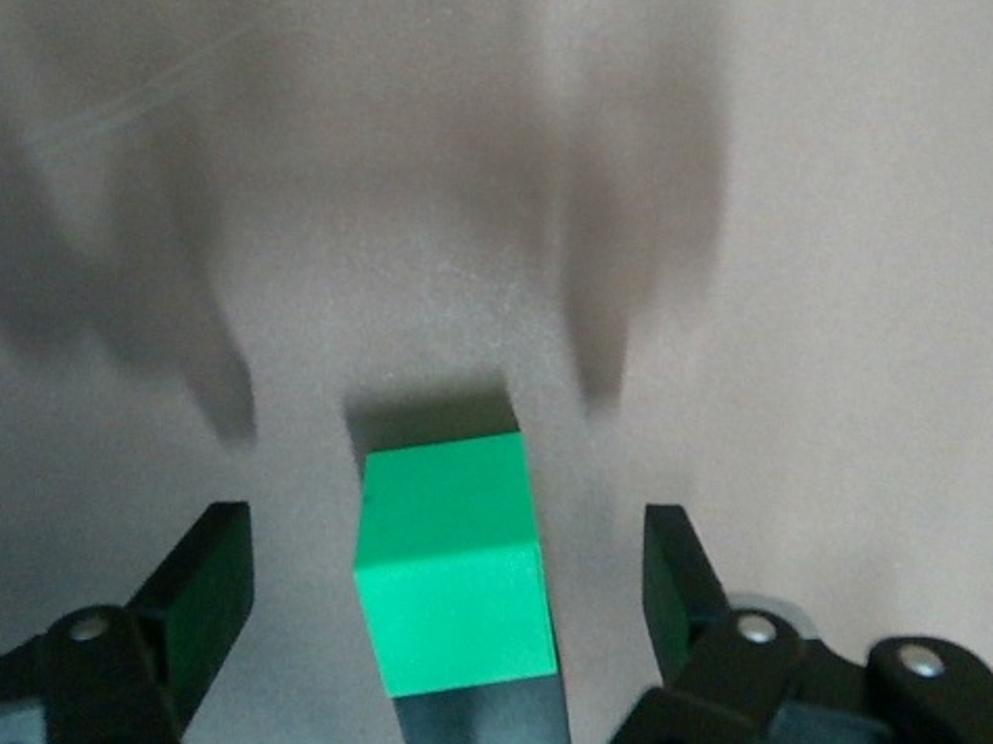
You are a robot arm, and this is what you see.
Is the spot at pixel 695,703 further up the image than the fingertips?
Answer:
no
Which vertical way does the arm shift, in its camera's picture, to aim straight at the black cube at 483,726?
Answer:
down
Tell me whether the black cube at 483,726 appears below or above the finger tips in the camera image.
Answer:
below
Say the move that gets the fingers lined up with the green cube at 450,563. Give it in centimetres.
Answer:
right 0.2 cm, up 1.2 cm
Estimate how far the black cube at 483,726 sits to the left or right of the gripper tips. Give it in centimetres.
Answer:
right 0.7 cm
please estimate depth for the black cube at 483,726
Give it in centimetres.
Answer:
approximately 15.4 cm
